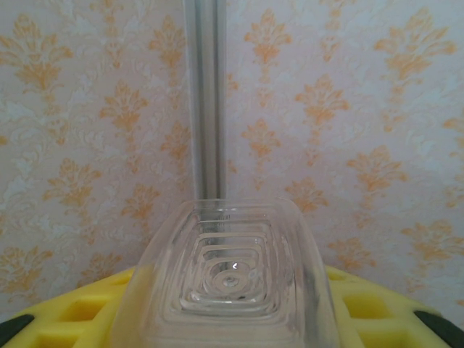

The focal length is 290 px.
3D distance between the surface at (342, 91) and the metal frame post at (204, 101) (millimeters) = 170
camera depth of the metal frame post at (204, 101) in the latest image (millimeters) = 374
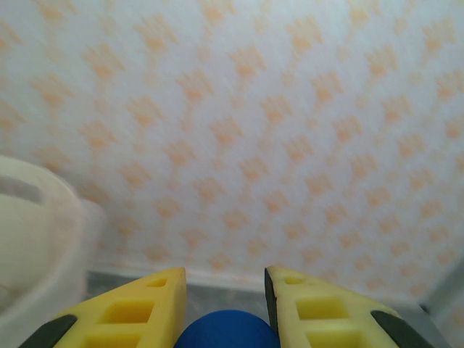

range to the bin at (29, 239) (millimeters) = 378
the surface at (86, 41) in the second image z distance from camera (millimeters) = 415
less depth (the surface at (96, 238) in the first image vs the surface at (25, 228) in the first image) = surface at (25, 228) in the first image
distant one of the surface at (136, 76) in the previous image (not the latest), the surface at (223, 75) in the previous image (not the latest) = surface at (223, 75) in the previous image (not the latest)
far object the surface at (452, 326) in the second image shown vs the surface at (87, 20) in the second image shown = surface at (452, 326) in the second image shown
